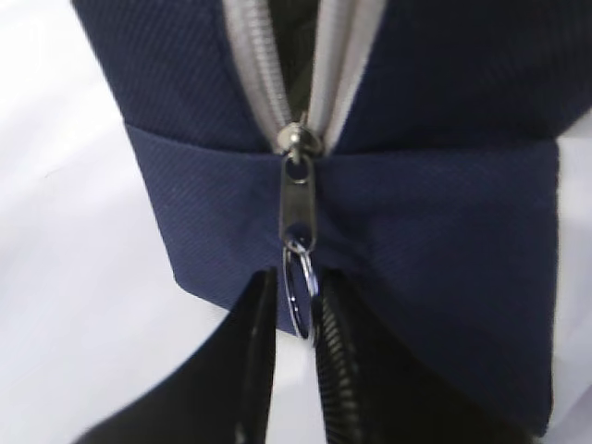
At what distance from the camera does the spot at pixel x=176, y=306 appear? That's 19.3cm.
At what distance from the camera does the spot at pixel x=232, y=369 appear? That's 7.4cm.
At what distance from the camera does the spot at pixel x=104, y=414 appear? That's 16.4cm.
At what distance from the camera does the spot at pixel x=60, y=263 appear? That's 22.5cm.
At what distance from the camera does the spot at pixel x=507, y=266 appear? That's 10.5cm.
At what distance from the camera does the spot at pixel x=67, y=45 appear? That's 44.6cm.
